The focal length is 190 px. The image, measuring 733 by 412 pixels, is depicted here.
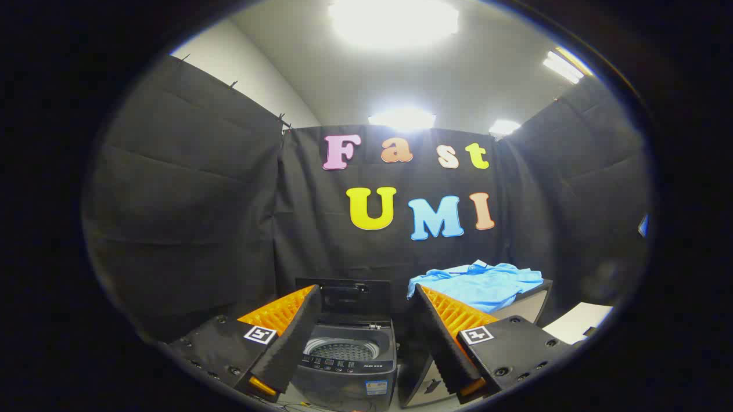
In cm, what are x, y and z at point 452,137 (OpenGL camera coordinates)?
(71.2, 66.1, -137.8)

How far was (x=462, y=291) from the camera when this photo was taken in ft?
1.320

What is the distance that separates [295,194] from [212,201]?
53.8 cm

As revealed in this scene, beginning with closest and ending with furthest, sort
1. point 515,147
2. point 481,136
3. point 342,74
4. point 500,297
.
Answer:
point 500,297 < point 515,147 < point 481,136 < point 342,74

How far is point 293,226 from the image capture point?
3.515ft

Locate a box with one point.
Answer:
(532, 304)

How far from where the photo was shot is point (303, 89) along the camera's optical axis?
2.033 metres

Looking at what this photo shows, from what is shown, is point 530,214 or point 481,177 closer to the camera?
point 530,214

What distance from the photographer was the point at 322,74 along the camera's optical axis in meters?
1.791

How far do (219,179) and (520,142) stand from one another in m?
2.119

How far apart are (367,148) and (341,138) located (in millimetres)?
219

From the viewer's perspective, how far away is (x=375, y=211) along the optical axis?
1.190 m

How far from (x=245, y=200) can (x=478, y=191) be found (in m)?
1.514

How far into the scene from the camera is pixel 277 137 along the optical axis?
1.251 metres

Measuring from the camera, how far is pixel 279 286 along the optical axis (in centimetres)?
95.5

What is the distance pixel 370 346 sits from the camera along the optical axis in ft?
1.744

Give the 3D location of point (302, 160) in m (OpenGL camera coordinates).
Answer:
(-0.439, 0.364, -1.231)

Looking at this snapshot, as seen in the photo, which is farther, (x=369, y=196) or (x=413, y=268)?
(x=369, y=196)
